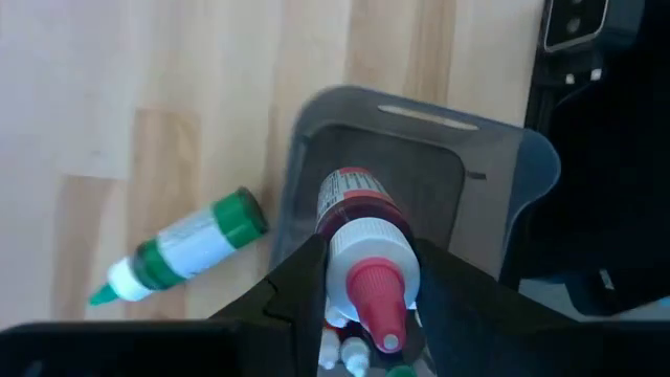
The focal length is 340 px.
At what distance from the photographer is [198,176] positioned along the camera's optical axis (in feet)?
0.75

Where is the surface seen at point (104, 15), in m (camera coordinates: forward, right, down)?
(0.209, -0.146, -0.110)

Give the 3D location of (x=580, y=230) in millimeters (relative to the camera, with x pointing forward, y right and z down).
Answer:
(398, 287, 46)

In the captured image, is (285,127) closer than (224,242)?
No

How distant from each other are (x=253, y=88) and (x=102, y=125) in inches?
3.93

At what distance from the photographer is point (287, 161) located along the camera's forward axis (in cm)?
23.4

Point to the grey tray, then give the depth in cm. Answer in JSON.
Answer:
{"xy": [525, 167], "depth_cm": 19.1}

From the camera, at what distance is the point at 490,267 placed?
269 millimetres

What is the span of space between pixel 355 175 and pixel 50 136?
203 millimetres

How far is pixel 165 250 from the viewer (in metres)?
0.20

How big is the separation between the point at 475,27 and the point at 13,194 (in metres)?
0.33

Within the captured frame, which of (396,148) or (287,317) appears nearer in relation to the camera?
(287,317)

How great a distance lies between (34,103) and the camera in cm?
21.0

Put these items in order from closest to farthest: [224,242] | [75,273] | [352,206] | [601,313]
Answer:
[352,206] < [224,242] < [75,273] < [601,313]

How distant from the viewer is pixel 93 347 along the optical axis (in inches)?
1.41

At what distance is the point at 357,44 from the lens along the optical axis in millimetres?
233

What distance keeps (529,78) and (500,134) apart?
10.5cm

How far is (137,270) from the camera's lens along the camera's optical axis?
0.20 metres
